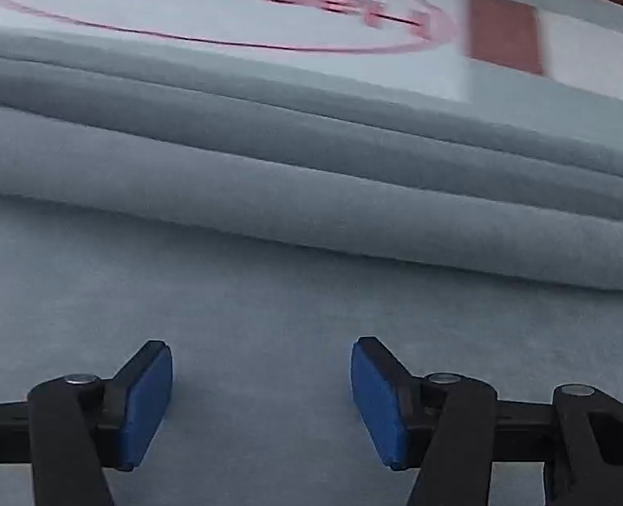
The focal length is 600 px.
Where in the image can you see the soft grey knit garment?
(189,270)

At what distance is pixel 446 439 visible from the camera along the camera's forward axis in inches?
3.19

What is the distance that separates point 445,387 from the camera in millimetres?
102

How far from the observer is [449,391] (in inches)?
3.92

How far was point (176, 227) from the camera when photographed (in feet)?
0.562

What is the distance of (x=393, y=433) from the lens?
0.337ft

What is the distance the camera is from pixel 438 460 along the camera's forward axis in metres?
0.075

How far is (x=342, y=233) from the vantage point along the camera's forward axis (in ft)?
0.574
